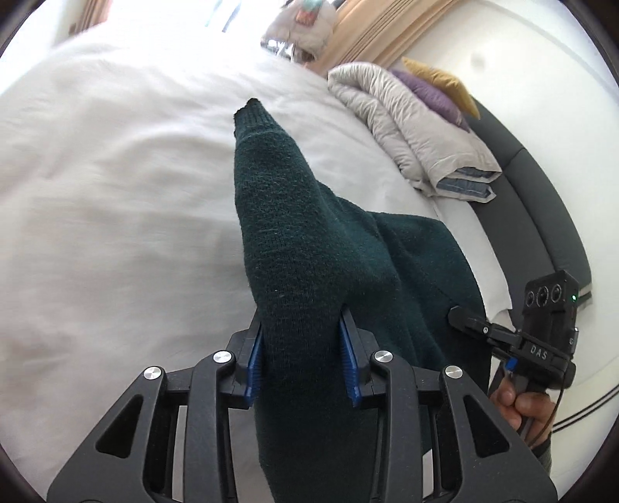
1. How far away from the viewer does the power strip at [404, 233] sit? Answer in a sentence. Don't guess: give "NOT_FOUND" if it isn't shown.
NOT_FOUND
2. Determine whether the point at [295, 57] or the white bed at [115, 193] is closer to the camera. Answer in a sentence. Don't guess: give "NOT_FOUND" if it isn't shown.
Of the point at [295, 57] and the white bed at [115, 193], the camera is closer to the white bed at [115, 193].
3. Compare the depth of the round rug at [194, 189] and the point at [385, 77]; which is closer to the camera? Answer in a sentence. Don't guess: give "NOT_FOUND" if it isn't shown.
NOT_FOUND
